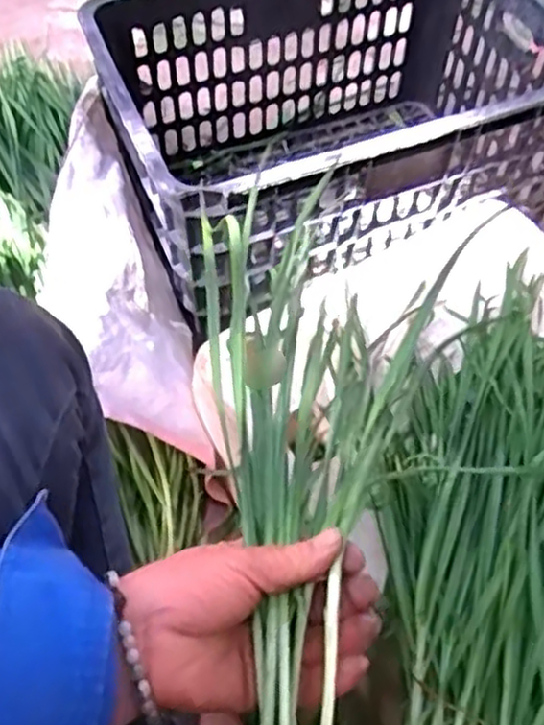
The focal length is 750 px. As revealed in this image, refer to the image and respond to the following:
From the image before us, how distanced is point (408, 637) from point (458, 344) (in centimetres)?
25.8

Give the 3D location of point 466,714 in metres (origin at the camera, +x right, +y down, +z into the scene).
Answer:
(0.113, 0.204, 0.443)

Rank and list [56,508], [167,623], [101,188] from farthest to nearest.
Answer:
1. [101,188]
2. [56,508]
3. [167,623]

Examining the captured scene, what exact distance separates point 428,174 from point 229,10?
314 millimetres

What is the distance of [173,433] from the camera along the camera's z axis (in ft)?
2.278

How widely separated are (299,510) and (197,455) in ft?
0.938

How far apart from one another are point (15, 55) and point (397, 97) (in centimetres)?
51.6

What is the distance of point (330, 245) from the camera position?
30.47 inches

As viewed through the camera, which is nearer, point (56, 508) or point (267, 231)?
point (56, 508)

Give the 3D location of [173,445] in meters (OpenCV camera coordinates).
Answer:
(-0.091, 0.076, 0.694)

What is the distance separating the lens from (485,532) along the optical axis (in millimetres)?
516

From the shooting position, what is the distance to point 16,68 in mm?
903

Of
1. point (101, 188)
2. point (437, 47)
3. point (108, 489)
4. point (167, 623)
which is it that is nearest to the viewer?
point (167, 623)

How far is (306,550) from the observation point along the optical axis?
382 mm

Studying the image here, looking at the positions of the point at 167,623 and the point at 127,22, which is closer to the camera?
the point at 167,623

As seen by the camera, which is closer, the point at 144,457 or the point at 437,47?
the point at 144,457

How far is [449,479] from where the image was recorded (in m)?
0.542

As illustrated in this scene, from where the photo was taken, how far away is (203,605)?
1.148ft

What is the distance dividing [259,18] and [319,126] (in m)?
0.211

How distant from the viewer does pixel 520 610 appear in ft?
1.544

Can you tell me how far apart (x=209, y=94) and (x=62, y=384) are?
62.7 centimetres

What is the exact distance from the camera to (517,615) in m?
0.469

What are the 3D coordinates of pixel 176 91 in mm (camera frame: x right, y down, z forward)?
(-119, -335, 921)
